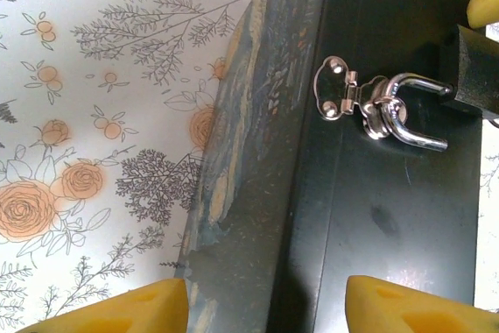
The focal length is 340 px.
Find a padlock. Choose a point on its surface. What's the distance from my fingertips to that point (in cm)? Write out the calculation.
Where the fingertips would meet: pixel (267, 291), depth ≈ 9.4 cm
Padlock: pixel (474, 63), depth ≈ 12.9 cm
Forward = object depth - fingertip depth = 12.9 - 9.4 = 3.5 cm
Right of the fingertips ≈ 8.0 cm
Down from the fingertips ≈ -7.4 cm
Total distance = √(forward² + right² + down²) = √(3.5² + 8.0² + (-7.4)²) = 11.4 cm
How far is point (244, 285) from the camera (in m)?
0.12
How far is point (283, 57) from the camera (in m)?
0.14
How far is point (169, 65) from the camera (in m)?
0.28
